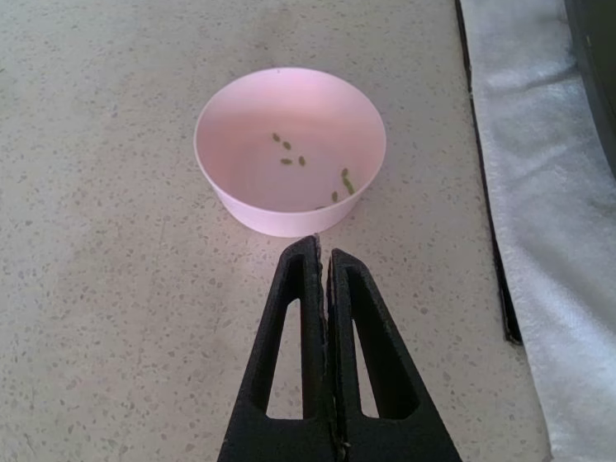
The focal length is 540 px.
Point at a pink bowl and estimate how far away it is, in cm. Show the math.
Location: (287, 129)
Edge pixels: (216, 93), (357, 199)
Size in the image = sqrt((357 - 216)**2 + (199 - 93)**2) = 176 px
Actual size ~ 11.4 cm
Depth = focal length * actual size / size in the image = 540 * 11.4 / 176 = 35.0 cm
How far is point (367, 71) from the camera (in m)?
0.42
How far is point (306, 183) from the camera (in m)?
0.36
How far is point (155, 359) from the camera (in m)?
0.30
